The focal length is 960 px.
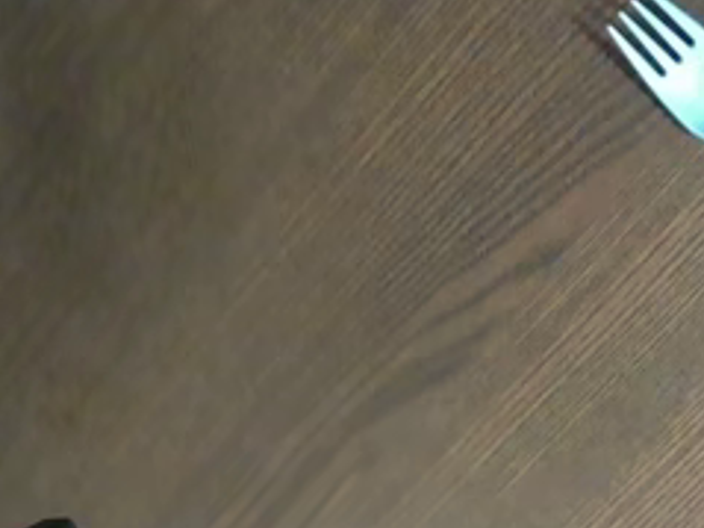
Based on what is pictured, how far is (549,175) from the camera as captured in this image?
297 mm

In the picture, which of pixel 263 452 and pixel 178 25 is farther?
pixel 263 452

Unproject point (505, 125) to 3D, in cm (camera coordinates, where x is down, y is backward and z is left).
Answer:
(-4.4, -29.8, -4.9)

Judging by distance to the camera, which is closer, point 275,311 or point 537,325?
point 537,325

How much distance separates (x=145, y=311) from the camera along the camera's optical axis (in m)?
0.346

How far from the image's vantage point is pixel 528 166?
29.9 cm

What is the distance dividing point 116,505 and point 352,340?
4.22 inches

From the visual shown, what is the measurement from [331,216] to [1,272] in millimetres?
118

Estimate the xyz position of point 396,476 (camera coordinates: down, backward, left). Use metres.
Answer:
(0.072, -0.332, -0.016)

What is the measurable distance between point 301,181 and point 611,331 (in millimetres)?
112

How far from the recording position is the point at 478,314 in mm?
313

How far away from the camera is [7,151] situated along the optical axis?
1.142 ft

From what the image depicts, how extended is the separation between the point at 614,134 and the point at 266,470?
6.52 inches

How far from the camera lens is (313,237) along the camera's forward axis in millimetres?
324

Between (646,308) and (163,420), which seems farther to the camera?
(163,420)

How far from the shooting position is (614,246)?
11.64 inches

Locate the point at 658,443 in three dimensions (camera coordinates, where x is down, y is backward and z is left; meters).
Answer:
(0.060, -0.304, -0.100)

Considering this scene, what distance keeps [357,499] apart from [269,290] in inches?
3.07

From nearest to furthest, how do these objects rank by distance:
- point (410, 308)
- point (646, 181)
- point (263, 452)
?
point (646, 181), point (410, 308), point (263, 452)

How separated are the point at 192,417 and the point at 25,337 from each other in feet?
0.212

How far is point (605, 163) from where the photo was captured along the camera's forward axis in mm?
291

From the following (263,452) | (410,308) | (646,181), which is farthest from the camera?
(263,452)

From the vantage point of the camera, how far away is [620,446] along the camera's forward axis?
12.13 inches
